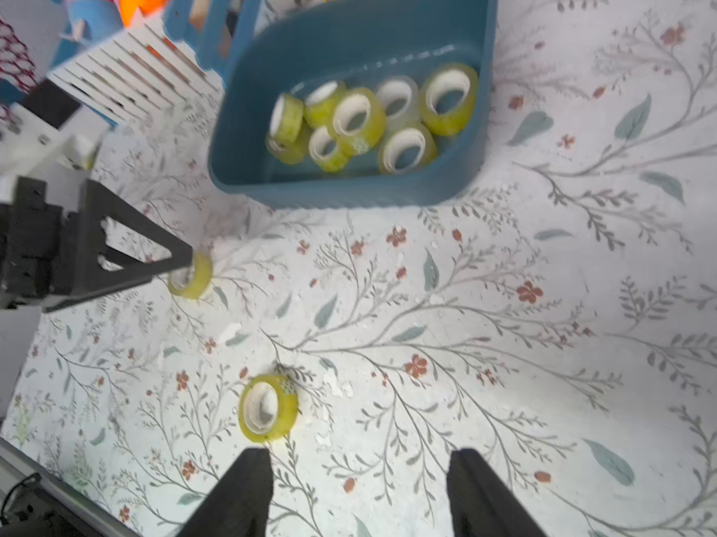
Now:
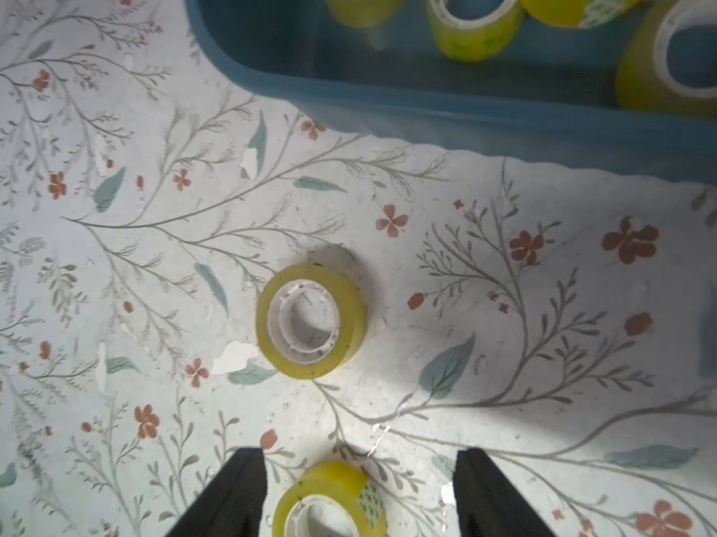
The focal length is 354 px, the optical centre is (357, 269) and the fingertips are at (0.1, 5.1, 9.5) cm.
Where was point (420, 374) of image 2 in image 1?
[314, 319]
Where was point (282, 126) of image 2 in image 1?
[257, 212]
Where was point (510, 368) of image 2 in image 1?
[352, 306]
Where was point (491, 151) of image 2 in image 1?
[339, 205]
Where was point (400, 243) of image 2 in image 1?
[306, 257]
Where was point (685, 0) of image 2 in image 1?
[391, 141]
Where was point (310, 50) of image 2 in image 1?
[268, 176]
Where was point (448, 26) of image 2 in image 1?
[319, 159]
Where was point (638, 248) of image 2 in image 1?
[399, 239]
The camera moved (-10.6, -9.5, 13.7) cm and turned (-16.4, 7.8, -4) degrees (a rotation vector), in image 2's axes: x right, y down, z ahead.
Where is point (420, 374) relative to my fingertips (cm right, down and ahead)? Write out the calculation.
Match in image 1: (314, 319)
Lens distortion: small
Corrected for the turn = (314, 319) rotated by (16.4, -7.8, 4) degrees = (264, 212)
Shift in y = 212 - 374 = -162 px
Pixels from centre = 212 - 269 = -57 px
Depth = (focal length * move down - pixels from centre * move ahead) / shift = (354 * (-9.5) - (-57) * 13.7) / (-162) = (-3363 - (-780.9)) / (-162) = -2582.1 / (-162) = 15.9 cm
Right of the camera ≈ 2.8 cm
Down from the camera ≈ 4.4 cm
Offset = (right, down, depth) - fingertips = (2.8, 4.4, 15.9) - (0.1, 5.1, 9.5) = (2.7, -0.7, 6.4) cm
Would the fingertips close on that exact spot? no
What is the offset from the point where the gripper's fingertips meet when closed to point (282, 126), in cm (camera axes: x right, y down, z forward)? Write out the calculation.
Match in image 1: (257, 212)
Lens distortion: small
Corrected for the turn = (257, 212) rotated by (16.4, -7.8, 4) degrees = (198, 83)
Shift in x = 198 - 282 = -84 px
Pixels from centre = 198 - 357 = -159 px
Depth = (focal length * move right - pixels from centre * move ahead) / shift = (354 * (-10.6) - (-159) * 13.7) / (-84) = (-3752.4 - (-2178.3)) / (-84) = -1574.1 / (-84) = 18.7 cm
Right of the camera ≈ -4.0 cm
Down from the camera ≈ -7.1 cm
Offset = (right, down, depth) - fingertips = (-4.0, -7.1, 18.7) - (0.1, 5.1, 9.5) = (-4.1, -12.2, 9.2) cm
Would the fingertips close on that exact spot? no
